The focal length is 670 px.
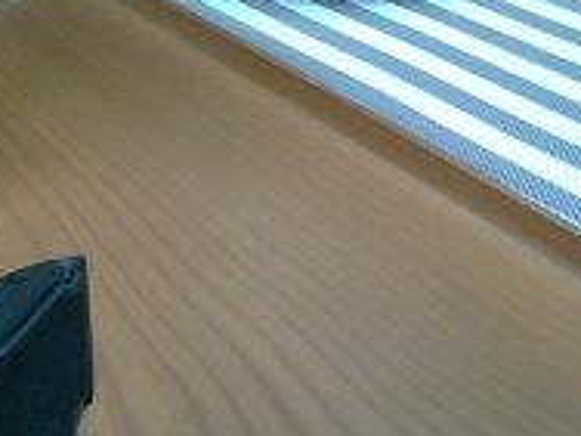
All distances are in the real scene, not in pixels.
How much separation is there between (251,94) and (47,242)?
98 mm

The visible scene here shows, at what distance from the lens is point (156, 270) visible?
0.21 meters

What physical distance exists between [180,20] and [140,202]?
0.356ft

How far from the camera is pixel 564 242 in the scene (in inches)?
7.69

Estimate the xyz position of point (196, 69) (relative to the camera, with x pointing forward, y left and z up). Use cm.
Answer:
(28.2, 3.9, 6.2)

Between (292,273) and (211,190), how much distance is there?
0.155ft

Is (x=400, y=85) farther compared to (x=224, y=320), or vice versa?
(x=400, y=85)

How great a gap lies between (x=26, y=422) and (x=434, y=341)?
128 millimetres

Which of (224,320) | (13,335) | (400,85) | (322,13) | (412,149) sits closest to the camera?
(13,335)

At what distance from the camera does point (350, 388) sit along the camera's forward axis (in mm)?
174

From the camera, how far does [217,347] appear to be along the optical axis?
0.611ft

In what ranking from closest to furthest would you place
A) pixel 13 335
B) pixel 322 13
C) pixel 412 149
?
1. pixel 13 335
2. pixel 412 149
3. pixel 322 13

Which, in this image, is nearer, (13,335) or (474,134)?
(13,335)

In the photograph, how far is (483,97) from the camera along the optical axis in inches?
10.27

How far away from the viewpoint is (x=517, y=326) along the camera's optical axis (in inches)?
7.23

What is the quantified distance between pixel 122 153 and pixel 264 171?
5.5cm

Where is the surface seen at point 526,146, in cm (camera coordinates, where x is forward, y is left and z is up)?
(23.9, -8.4, 2.5)

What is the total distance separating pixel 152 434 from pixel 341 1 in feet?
0.74

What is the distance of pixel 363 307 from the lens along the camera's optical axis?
19.2 cm

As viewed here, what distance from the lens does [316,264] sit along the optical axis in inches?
8.06

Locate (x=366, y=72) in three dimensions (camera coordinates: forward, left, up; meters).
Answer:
(0.279, -0.031, 0.059)

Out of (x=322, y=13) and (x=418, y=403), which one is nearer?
(x=418, y=403)

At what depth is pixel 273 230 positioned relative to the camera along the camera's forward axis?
0.707 ft
